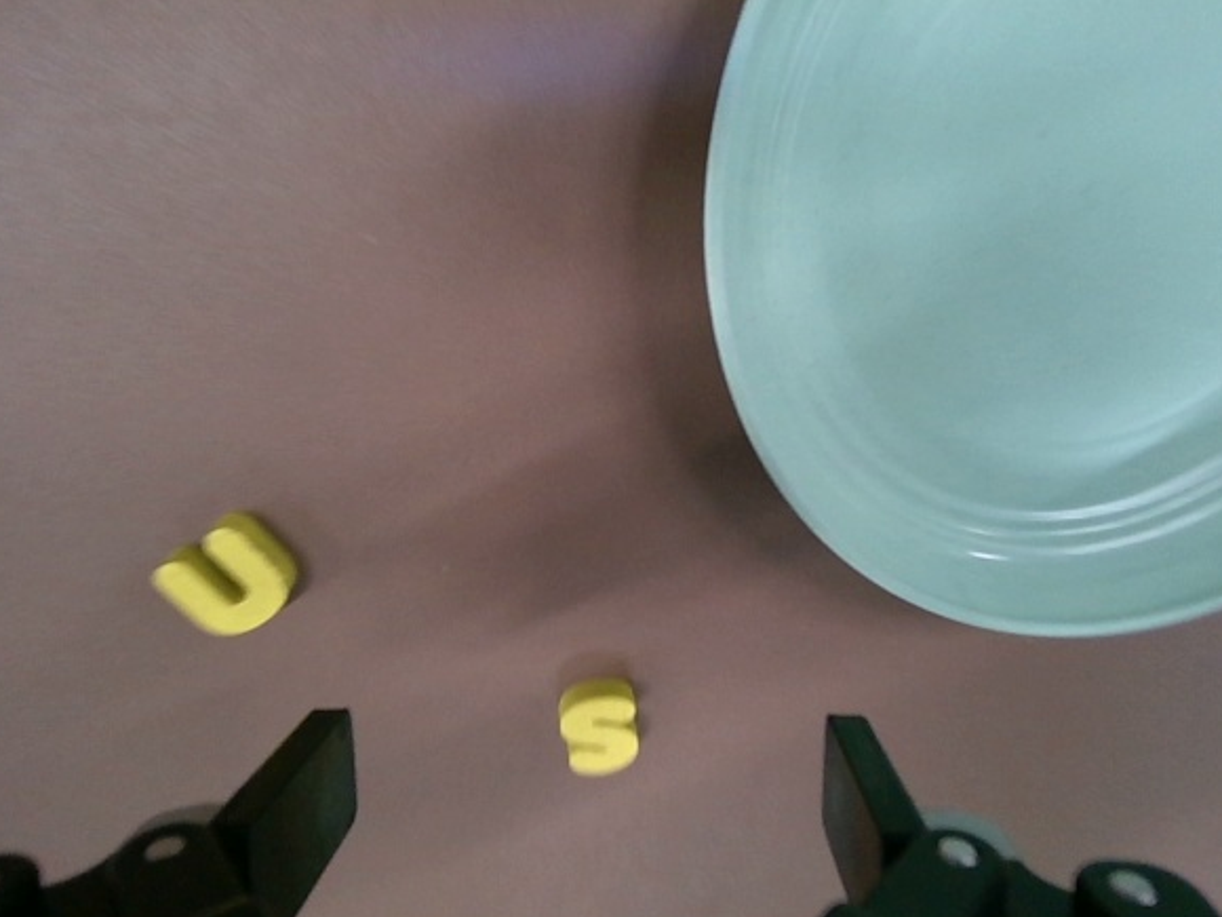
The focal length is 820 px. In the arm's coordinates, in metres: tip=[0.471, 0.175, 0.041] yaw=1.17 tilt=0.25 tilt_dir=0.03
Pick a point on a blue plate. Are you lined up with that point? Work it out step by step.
Blue plate: pixel (1012, 239)
Spot straight below the gripper: (585, 614)
Offset right in the image ~ 0.098 m
Offset up in the image ~ 0.091 m
Image right, in the arm's axes = (cos(yaw), sin(yaw)) = (cos(1.17), sin(1.17)) = (0.390, 0.921)
Image up, in the arm's axes = (-sin(yaw), cos(yaw)) = (-0.921, 0.390)
Move = offset right * image right + offset up * image up = 0.098 * (0.390, 0.921) + 0.091 * (-0.921, 0.390) = (-0.046, 0.126) m
Goal = tip + move = (0.471, 0.175) + (-0.046, 0.126) = (0.425, 0.301) m
Distance to move = sqrt((-0.046)**2 + 0.126**2) = 0.134 m
Lined up (within 0.02 m)? 0.134 >= 0.02, so no
